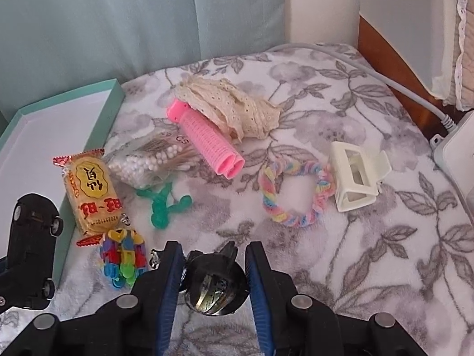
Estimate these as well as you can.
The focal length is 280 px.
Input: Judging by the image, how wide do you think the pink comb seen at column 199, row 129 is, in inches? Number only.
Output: 1.0
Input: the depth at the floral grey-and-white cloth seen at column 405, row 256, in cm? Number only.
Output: 17.1
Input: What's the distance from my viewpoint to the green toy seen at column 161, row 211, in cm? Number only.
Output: 24.1
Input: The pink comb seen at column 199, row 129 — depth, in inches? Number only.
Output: 9.4
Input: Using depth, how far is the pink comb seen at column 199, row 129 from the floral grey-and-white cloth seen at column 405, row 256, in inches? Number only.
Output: 8.0
